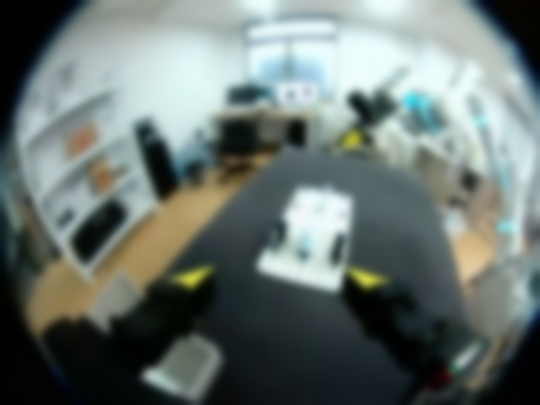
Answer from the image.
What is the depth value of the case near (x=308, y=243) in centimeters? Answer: The depth is 31.2 cm.
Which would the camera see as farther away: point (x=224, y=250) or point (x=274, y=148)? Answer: That would be point (x=274, y=148).
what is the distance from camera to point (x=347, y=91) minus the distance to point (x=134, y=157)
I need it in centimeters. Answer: About 90.7 cm further away.
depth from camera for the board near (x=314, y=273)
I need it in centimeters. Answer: I'd say 30.0 cm.
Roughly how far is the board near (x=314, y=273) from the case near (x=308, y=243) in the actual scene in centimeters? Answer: Estimated: 5.7 cm.
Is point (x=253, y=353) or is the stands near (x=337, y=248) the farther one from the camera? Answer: The farther one is the stands near (x=337, y=248).
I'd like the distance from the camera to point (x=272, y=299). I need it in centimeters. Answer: Approximately 26.7 cm.
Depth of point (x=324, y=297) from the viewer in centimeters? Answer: I'd estimate 26.5 cm.
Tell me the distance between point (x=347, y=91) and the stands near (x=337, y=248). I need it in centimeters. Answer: Roughly 277.9 cm in a straight line.
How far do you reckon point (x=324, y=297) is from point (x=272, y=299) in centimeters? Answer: I'd say 8.7 cm.
